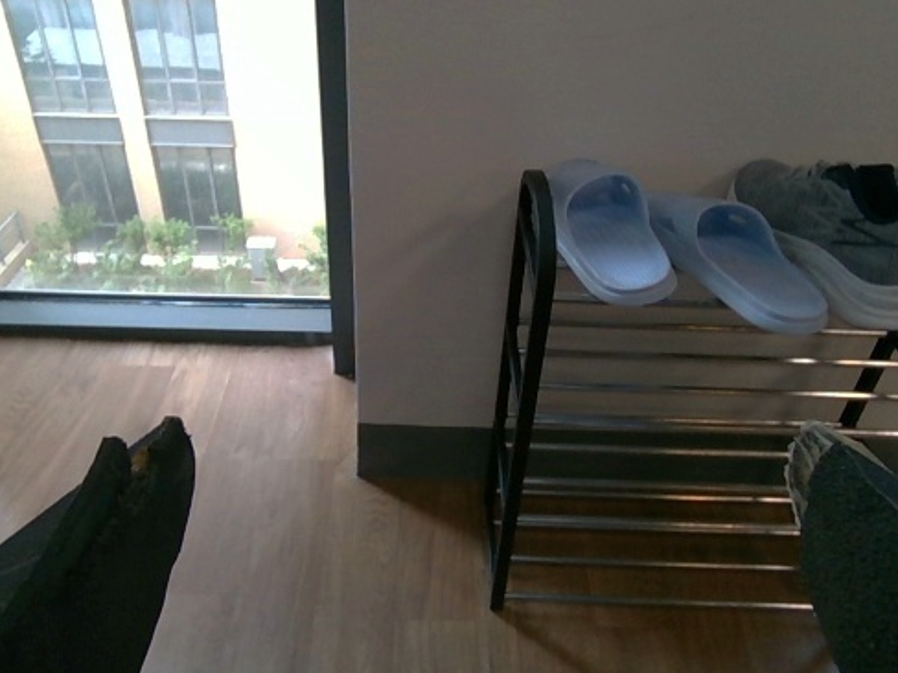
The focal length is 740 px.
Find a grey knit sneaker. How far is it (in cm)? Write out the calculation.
Pixel: (843, 223)
Edges: (835, 311), (841, 164)
Span in the image = √((841 − 835)² + (311 − 164)²) = 147 px
True span ≈ 12.4 cm
Depth = focal length × true span ÷ span in the image = 740 × 12.4 ÷ 147 = 62.4 cm
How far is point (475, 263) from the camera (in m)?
0.791
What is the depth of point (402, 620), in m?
0.870
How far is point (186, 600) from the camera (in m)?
0.888
